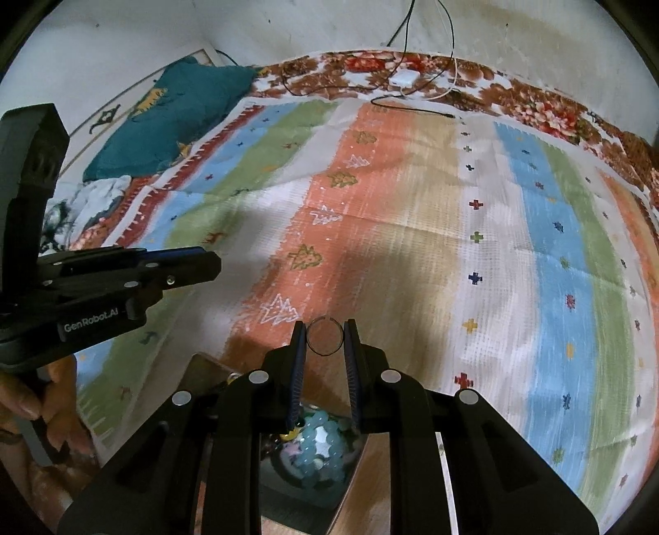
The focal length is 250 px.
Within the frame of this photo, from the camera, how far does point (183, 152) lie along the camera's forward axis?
0.496 metres

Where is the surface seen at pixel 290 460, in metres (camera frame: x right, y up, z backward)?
(-0.032, -0.161, -0.168)

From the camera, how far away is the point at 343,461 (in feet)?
0.509

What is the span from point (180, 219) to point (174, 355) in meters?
0.234

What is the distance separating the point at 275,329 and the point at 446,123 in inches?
20.21

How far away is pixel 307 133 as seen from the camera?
454 mm

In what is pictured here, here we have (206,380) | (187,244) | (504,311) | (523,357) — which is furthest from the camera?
(187,244)

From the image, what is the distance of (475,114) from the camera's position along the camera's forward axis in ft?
1.481

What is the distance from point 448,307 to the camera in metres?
0.227

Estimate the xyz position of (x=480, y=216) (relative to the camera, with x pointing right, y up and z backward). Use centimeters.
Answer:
(19.6, 6.9, -28.0)

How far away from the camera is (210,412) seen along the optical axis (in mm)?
64

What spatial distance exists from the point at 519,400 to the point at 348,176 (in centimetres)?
34.5

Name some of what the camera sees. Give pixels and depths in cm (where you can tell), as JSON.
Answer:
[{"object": "thin hoop", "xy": [325, 337]}, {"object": "crumpled teal fabric", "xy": [177, 119], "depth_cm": 49.9}]

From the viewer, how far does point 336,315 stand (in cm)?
24.2

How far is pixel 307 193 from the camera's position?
1.111ft

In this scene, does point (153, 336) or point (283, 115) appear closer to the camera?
point (153, 336)

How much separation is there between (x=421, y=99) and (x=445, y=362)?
0.613 m

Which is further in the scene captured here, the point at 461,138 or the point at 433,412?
the point at 461,138
